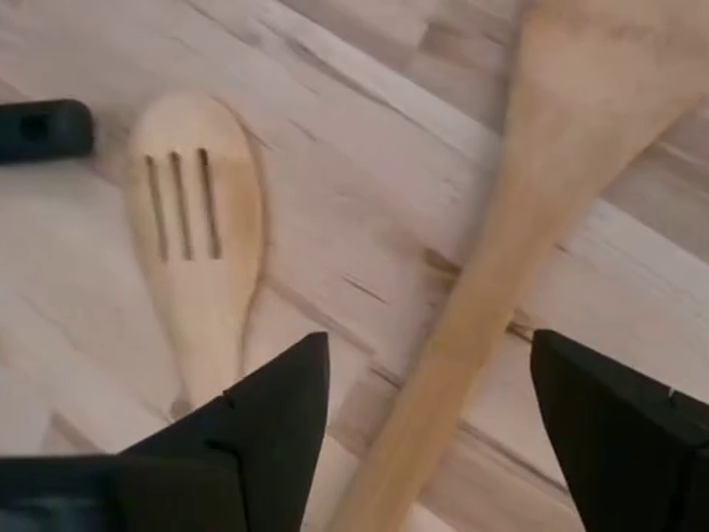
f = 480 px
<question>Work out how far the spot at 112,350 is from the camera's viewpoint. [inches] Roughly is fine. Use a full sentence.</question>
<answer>The distance between the lens and the spot at 112,350 is 9 in.</answer>
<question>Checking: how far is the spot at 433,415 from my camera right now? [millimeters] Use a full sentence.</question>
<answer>The range from the camera to the spot at 433,415 is 176 mm.</answer>
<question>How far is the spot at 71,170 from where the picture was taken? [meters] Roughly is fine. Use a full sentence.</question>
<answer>In camera coordinates, the spot at 71,170 has a depth of 0.22 m.</answer>
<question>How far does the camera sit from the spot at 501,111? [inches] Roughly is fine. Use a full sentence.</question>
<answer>From the viewpoint of this photo, the spot at 501,111 is 6 in away.</answer>
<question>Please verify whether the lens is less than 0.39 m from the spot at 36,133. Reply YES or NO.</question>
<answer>YES</answer>
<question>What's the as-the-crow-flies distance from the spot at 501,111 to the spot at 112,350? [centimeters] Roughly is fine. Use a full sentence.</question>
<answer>The actual distance between the spot at 501,111 and the spot at 112,350 is close to 20 cm.</answer>
